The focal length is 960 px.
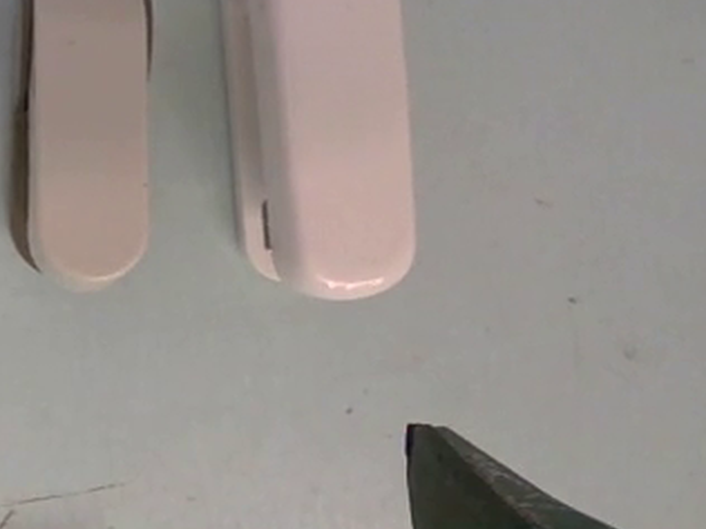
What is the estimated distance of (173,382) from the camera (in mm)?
236

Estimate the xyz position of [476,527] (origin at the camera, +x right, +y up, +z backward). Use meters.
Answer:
(0.014, -0.031, -0.113)

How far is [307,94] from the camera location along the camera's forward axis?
19.3 cm

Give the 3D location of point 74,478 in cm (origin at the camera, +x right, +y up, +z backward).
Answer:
(-7.0, -5.4, -23.1)

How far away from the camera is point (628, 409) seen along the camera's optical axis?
29.2 cm

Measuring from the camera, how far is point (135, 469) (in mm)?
237

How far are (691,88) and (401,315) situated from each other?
101mm

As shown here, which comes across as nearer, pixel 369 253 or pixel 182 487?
pixel 369 253

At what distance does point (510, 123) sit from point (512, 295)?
0.05 metres

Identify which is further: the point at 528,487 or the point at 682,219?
the point at 682,219

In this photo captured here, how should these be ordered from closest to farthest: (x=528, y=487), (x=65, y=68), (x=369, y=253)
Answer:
1. (x=528, y=487)
2. (x=65, y=68)
3. (x=369, y=253)

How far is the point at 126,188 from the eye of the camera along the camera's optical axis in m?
0.18

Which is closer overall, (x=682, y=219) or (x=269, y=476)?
(x=269, y=476)

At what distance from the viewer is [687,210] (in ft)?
0.94

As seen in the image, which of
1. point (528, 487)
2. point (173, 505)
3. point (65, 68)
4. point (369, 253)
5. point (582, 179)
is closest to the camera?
point (528, 487)

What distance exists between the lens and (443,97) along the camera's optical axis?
252 mm

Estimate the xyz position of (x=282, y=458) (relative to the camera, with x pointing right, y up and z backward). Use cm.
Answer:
(-1.9, -5.1, -25.2)

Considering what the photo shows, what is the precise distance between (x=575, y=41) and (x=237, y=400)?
12.7 centimetres

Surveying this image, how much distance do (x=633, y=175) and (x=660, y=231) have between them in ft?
0.06

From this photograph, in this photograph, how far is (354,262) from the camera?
0.657ft

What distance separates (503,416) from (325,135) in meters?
0.12

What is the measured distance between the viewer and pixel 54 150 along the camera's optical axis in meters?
0.18

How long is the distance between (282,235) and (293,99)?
1.10 inches
